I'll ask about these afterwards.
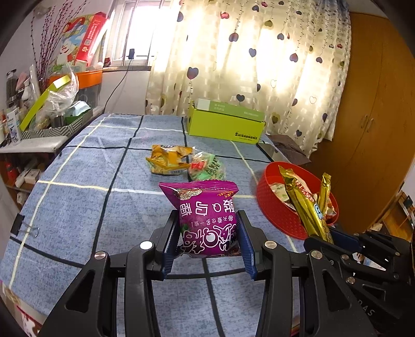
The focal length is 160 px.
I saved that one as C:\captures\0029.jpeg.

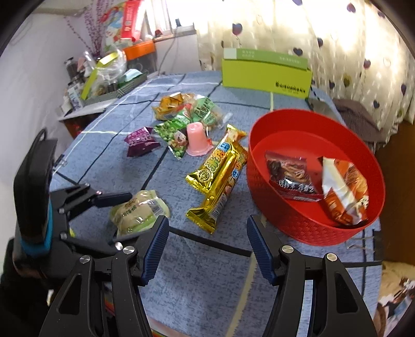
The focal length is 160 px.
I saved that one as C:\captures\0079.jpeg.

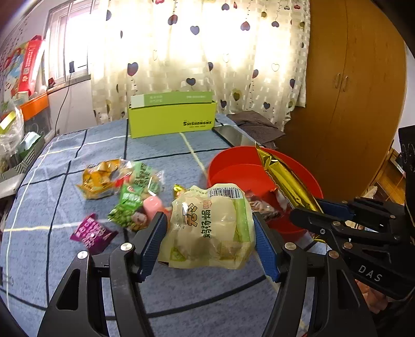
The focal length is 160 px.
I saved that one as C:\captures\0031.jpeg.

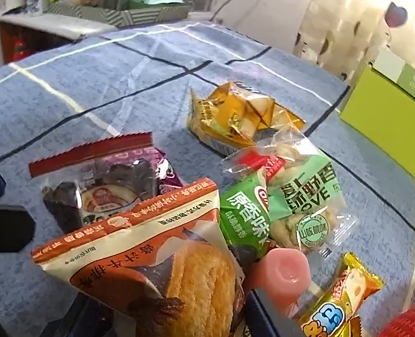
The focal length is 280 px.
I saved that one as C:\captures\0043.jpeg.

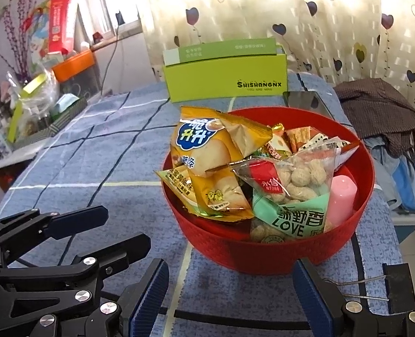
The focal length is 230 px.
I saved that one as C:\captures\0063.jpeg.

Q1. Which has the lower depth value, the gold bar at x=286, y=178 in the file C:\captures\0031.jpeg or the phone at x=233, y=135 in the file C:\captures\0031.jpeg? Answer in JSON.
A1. {"estimate": "gold bar"}

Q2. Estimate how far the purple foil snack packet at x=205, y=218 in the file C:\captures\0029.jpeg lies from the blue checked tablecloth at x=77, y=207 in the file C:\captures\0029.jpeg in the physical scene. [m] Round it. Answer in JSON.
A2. {"estimate_m": 0.25}

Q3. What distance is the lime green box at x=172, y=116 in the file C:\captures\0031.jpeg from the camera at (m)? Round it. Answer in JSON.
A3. {"estimate_m": 0.44}

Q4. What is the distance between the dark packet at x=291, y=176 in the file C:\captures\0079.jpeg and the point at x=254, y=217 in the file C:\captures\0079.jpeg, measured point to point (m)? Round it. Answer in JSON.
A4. {"estimate_m": 0.08}

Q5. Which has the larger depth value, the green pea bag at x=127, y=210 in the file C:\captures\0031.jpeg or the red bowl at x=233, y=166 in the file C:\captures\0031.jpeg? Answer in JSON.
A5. {"estimate": "red bowl"}

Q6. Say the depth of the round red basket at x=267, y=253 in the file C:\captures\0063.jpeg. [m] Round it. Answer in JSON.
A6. {"estimate_m": 0.15}

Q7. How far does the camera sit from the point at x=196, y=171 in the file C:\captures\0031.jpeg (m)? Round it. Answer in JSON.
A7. {"estimate_m": 0.33}

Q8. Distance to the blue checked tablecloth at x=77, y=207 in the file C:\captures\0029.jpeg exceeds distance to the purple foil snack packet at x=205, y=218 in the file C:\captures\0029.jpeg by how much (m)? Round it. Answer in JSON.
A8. {"estimate_m": 0.11}

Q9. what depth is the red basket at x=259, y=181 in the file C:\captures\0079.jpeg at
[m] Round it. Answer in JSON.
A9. {"estimate_m": 0.15}

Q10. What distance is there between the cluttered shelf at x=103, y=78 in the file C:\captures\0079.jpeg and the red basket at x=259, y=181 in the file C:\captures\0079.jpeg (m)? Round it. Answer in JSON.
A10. {"estimate_m": 0.74}

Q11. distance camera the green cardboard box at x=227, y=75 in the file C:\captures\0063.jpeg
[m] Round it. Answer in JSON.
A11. {"estimate_m": 0.46}

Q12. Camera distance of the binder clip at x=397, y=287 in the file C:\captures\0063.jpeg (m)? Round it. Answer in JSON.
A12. {"estimate_m": 0.12}

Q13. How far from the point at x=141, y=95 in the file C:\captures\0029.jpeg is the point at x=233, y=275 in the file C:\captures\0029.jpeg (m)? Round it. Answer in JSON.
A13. {"estimate_m": 0.86}

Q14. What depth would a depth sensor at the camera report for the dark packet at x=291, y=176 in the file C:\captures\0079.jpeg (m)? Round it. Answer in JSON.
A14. {"estimate_m": 0.16}

